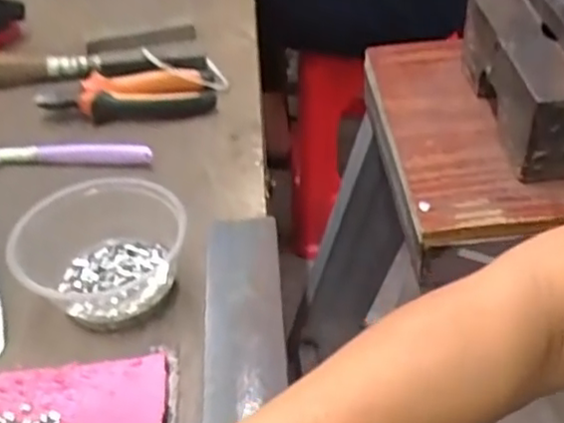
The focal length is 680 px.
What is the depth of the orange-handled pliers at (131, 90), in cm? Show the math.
Edges: (34, 98), (228, 87)
Physical size across the view ≈ 17.4 cm
Size in the image = √((228 − 34)² + (98 − 87)²) = 194 px
Distance from the camera = focal length × physical size ÷ size in the image = 680 × 17.4 ÷ 194 = 61.0 cm
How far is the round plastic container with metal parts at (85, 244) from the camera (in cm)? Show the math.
Edges: (5, 251), (181, 251)
Physical size across the view ≈ 11.6 cm
Size in the image = 181 − 5 = 176 px
Distance from the camera = focal length × physical size ÷ size in the image = 680 × 11.6 ÷ 176 = 44.8 cm
